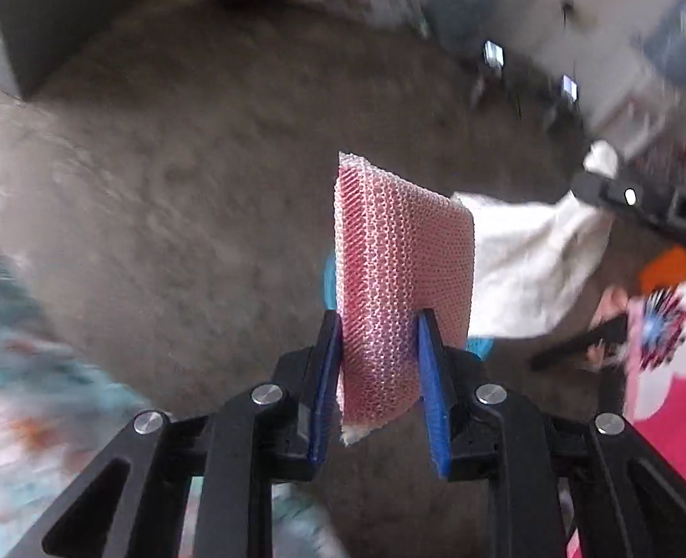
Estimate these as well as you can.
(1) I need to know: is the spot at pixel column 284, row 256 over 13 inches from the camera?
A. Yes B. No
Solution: A
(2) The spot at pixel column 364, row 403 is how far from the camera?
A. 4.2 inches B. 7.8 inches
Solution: A
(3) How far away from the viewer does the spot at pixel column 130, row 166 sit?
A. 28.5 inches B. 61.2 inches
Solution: A
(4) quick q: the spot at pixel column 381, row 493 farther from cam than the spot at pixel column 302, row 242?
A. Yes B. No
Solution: B
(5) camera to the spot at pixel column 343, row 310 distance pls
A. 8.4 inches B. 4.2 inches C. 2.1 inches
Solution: B
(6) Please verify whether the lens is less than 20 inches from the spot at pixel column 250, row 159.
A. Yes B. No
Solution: B
